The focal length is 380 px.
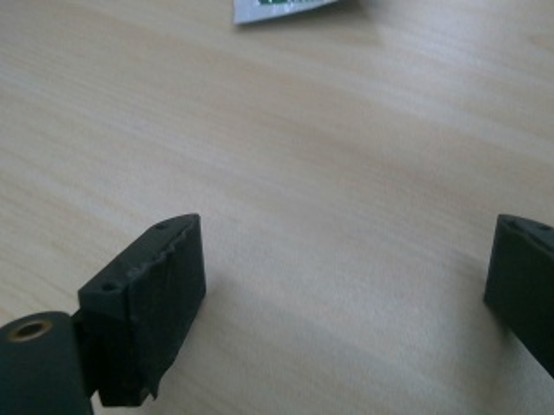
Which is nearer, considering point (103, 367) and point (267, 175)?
point (103, 367)

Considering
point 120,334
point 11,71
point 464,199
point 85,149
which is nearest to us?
point 120,334

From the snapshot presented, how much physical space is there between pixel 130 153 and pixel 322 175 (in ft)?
0.219

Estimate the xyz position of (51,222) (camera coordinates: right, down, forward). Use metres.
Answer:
(-0.070, 0.005, 0.124)

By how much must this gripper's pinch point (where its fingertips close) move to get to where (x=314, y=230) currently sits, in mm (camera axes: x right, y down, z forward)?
(-8, 1, 3)

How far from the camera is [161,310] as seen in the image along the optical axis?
0.237 feet

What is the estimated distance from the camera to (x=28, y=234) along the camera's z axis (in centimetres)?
12.3

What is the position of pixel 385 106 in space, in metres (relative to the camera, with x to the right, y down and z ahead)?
(0.040, -0.037, 0.135)

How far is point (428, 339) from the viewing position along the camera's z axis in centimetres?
9.6

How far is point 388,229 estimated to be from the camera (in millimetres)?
112

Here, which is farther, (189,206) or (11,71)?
(11,71)

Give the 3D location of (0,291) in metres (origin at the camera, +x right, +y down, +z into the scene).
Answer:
(-0.078, 0.024, 0.114)

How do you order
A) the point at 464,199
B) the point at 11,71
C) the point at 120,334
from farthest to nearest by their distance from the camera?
the point at 11,71
the point at 464,199
the point at 120,334

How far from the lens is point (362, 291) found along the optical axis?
0.342 ft

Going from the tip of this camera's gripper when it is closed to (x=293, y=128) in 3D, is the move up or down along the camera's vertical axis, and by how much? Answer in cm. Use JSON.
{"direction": "up", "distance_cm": 3.4}

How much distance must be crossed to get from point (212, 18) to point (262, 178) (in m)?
0.088

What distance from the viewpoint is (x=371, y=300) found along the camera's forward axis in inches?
4.04

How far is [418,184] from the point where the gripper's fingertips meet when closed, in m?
0.031

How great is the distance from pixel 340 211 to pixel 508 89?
0.276ft

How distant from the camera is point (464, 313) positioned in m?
0.098

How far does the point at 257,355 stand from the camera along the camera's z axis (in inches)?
3.90

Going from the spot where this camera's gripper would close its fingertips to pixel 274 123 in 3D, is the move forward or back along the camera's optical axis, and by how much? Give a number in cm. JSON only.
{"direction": "forward", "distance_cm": 2.4}

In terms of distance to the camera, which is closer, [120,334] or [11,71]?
[120,334]

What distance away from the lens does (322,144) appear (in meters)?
0.129

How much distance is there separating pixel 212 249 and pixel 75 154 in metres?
0.063

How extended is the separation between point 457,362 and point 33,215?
133 mm

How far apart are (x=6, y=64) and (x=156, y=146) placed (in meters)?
0.082
